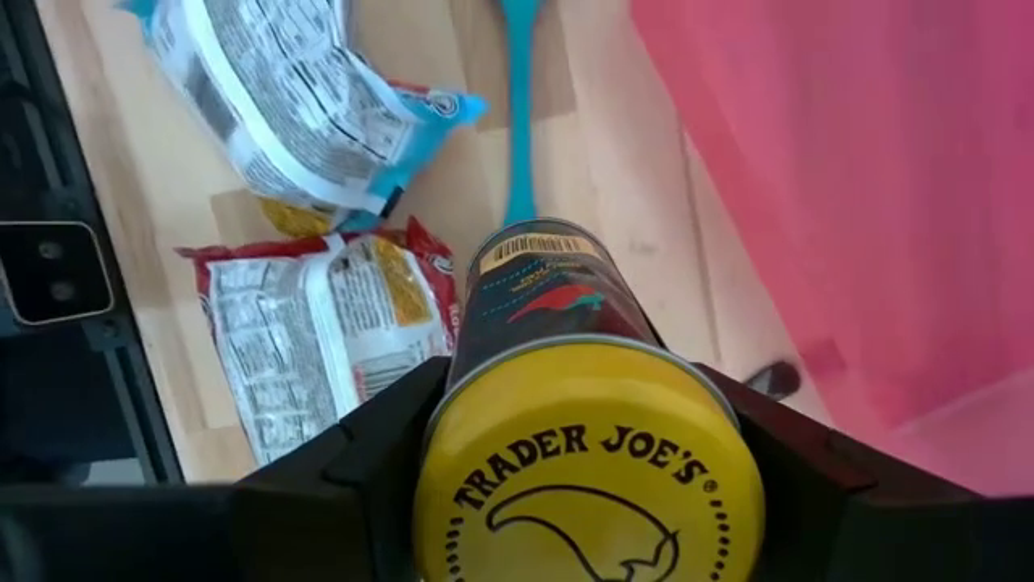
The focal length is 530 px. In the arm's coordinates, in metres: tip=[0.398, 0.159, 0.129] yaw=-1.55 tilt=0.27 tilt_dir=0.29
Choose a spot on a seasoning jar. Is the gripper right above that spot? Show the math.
Seasoning jar: at (558, 406)
Where the gripper would land: (569, 384)
Offset right in the image ≈ -0.003 m
Offset up in the image ≈ 0.009 m, after correcting for the viewing angle (in raw pixels, the point is below the landing spot)
Image right, in the arm's axes = (cos(yaw), sin(yaw)) = (cos(-1.55), sin(-1.55)) = (0.021, -1.000)
Image up, in the arm's axes = (-sin(yaw), cos(yaw)) = (1.000, 0.021)
Move = offset right × image right + offset up × image up = -0.003 × (0.021, -1.000) + 0.009 × (1.000, 0.021) = (0.009, 0.003) m
New position = tip + move = (0.398, 0.159) + (0.009, 0.003) = (0.407, 0.162) m
Distance to move = √(0.009² + 0.003²) = 0.009 m
Lined up (within 0.02 m)? 0.009 < 0.02, so yes
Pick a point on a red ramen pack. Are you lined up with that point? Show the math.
Red ramen pack: at (325, 330)
Where the gripper would land: (569, 384)
Offset right in the image ≈ -0.092 m
Offset up in the image ≈ -0.006 m, after correcting for the viewing angle (in raw pixels, the point is above the landing spot)
Image right, in the arm's axes = (cos(yaw), sin(yaw)) = (cos(-1.55), sin(-1.55)) = (0.021, -1.000)
Image up, in the arm's axes = (-sin(yaw), cos(yaw)) = (1.000, 0.021)
Move = offset right × image right + offset up × image up = -0.092 × (0.021, -1.000) + (-0.006) × (1.000, 0.021) = (-0.008, 0.092) m
New position = tip + move = (0.398, 0.159) + (-0.008, 0.092) = (0.390, 0.251) m
Distance to move = √((-0.008)² + 0.092²) = 0.092 m
Lined up (within 0.02 m)? 0.092 ≥ 0.02, so no
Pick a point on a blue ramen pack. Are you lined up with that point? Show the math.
Blue ramen pack: at (267, 81)
Where the gripper would land: (569, 384)
Offset right in the image ≈ -0.102 m
Offset up in the image ≈ 0.083 m
Image right, in the arm's axes = (cos(yaw), sin(yaw)) = (cos(-1.55), sin(-1.55)) = (0.021, -1.000)
Image up, in the arm's axes = (-sin(yaw), cos(yaw)) = (1.000, 0.021)
Move = offset right × image right + offset up × image up = -0.102 × (0.021, -1.000) + 0.083 × (1.000, 0.021) = (0.081, 0.104) m
New position = tip + move = (0.398, 0.159) + (0.081, 0.104) = (0.479, 0.263) m
Distance to move = √(0.081² + 0.104²) = 0.132 m
Lined up (within 0.02 m)? 0.132 ≥ 0.02, so no
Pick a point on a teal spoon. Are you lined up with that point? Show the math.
Teal spoon: at (521, 113)
Where the gripper would land: (569, 384)
Offset right in the image ≈ -0.019 m
Offset up in the image ≈ 0.084 m
Image right, in the arm's axes = (cos(yaw), sin(yaw)) = (cos(-1.55), sin(-1.55)) = (0.021, -1.000)
Image up, in the arm's axes = (-sin(yaw), cos(yaw)) = (1.000, 0.021)
Move = offset right × image right + offset up × image up = -0.019 × (0.021, -1.000) + 0.084 × (1.000, 0.021) = (0.084, 0.021) m
New position = tip + move = (0.398, 0.159) + (0.084, 0.021) = (0.482, 0.180) m
Distance to move = √(0.084² + 0.021²) = 0.087 m
Lined up (within 0.02 m)? 0.087 ≥ 0.02, so no
